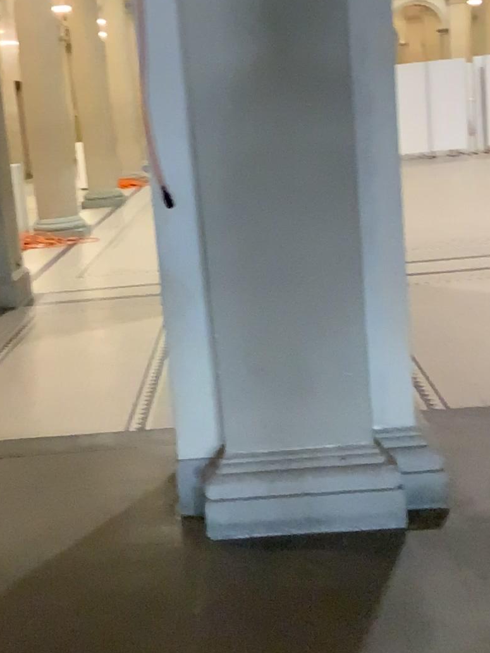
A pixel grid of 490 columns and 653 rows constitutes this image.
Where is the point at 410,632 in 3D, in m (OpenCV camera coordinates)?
(0.47, 0.87, 2.97)

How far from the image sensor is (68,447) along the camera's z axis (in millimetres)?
4735

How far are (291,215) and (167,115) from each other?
564mm

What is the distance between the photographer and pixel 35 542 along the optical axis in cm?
376

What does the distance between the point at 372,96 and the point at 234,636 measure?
1862 mm

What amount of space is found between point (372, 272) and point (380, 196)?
0.91 feet

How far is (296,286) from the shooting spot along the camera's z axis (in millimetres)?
3585

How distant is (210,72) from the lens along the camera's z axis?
3.42m

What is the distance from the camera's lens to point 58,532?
12.6 ft

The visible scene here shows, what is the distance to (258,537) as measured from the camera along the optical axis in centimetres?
364

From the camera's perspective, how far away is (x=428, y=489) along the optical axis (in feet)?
12.4

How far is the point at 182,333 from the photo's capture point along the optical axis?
376cm

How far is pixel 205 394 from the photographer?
3.77 m

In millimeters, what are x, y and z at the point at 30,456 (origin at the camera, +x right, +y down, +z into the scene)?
(-993, 602, 4663)

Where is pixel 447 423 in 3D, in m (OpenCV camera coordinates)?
(0.90, 0.43, 4.60)
